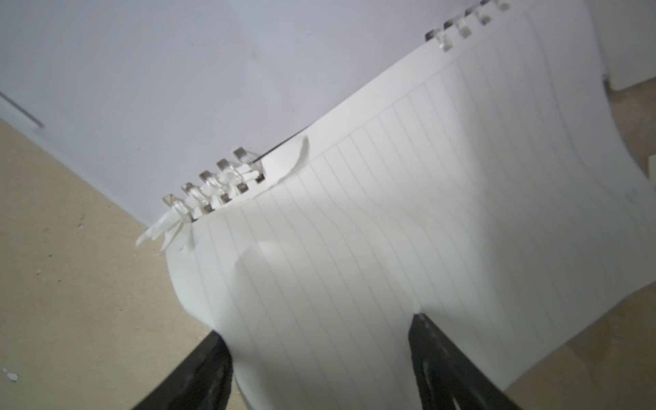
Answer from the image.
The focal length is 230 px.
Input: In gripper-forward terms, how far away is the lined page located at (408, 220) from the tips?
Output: Around 2.2 cm.
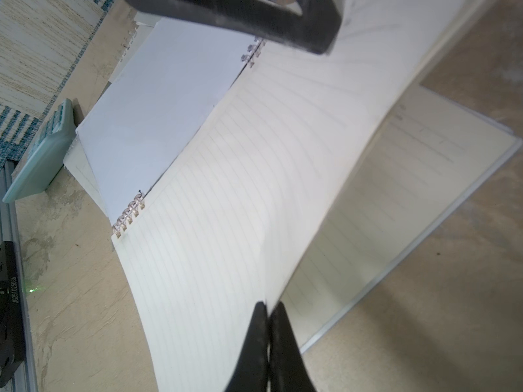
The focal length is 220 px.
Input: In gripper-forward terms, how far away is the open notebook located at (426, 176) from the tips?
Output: Around 5.4 cm.
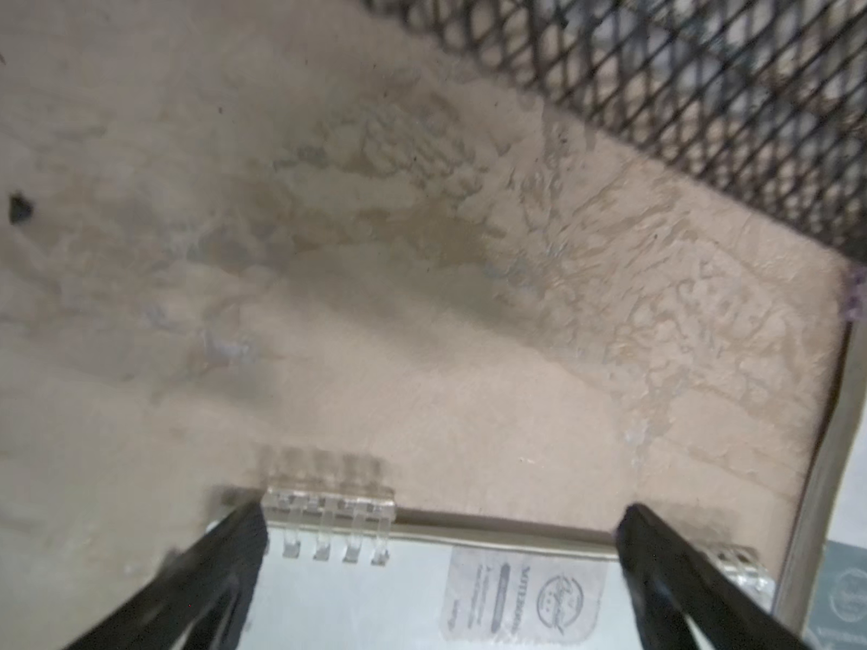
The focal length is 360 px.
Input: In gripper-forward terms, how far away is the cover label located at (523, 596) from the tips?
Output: Around 1.1 cm.
